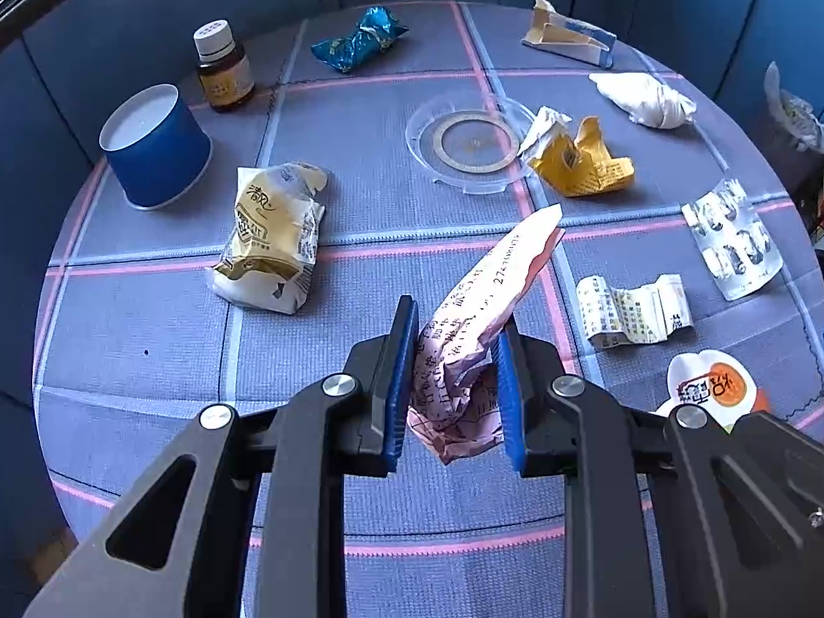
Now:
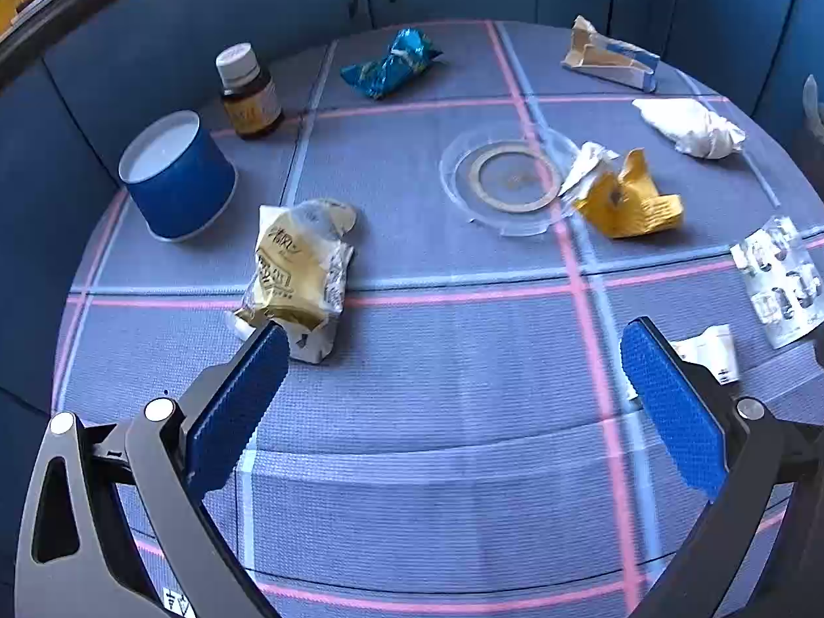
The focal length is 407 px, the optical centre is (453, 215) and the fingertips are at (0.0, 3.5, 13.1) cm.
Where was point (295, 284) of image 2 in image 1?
[271, 238]
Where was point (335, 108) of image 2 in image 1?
[305, 82]
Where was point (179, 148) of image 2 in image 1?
[158, 119]
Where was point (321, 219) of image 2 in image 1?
[295, 179]
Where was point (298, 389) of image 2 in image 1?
[274, 338]
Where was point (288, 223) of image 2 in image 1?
[264, 183]
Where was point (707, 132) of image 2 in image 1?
[659, 103]
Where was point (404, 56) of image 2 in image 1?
[372, 33]
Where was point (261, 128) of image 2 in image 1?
[235, 100]
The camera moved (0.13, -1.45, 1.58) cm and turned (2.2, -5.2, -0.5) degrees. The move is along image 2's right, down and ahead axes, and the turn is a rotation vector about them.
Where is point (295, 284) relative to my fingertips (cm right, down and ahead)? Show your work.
Same point in image 1: (271, 238)
Lens distortion: too large to triangulate
Estimated depth ≈ 18.0 cm
Right of the camera ≈ -7.5 cm
Down from the camera ≈ 3.3 cm
Offset = (right, down, depth) - fingertips = (-7.5, 3.3, 18.0) - (0.0, 3.5, 13.1) = (-7.5, -0.2, 4.9) cm
Is that point where the fingertips would close? no
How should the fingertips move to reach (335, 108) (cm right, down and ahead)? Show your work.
Same point in image 1: (305, 82)
Lens distortion: too large to triangulate
Estimated depth ≈ 30.9 cm
Right of the camera ≈ -9.5 cm
Down from the camera ≈ -8.5 cm
Offset = (right, down, depth) - fingertips = (-9.5, -8.5, 30.9) - (0.0, 3.5, 13.1) = (-9.5, -12.0, 17.8) cm
Is that point where the fingertips would close? no
